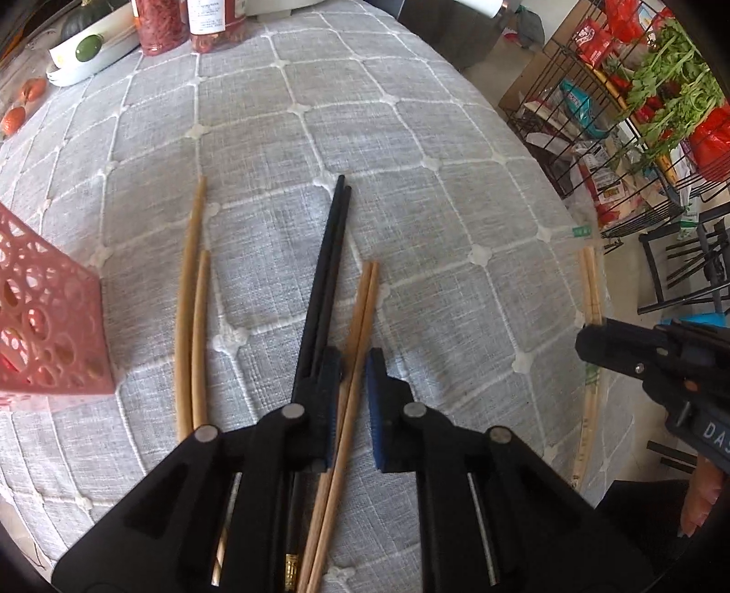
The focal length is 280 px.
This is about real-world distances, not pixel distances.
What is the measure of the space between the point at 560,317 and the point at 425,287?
10.7cm

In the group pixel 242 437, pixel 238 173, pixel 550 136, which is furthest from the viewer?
pixel 550 136

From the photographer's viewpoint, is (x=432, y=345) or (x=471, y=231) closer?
(x=432, y=345)

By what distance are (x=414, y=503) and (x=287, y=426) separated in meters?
0.10

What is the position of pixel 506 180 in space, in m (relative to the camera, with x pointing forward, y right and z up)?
(0.180, 0.117, 0.081)

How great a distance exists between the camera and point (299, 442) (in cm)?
6.8

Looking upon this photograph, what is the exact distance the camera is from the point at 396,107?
0.18m

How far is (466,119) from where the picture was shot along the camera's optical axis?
19.4 cm

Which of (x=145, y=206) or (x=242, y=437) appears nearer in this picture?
(x=242, y=437)

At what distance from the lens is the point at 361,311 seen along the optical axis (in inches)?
5.12

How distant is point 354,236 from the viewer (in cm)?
14.4

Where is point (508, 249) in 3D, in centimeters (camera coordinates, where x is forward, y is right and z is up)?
(16.1, 10.1, 2.4)

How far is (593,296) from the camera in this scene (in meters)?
0.10

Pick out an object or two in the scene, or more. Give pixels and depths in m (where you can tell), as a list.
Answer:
- grey quilted cloth [410, 151]: 0.169 m
- pink perforated holder [41, 332]

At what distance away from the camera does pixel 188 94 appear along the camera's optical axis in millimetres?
153

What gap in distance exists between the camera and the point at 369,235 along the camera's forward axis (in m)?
0.15

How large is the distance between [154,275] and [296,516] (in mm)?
137

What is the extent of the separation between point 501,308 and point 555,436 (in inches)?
3.84
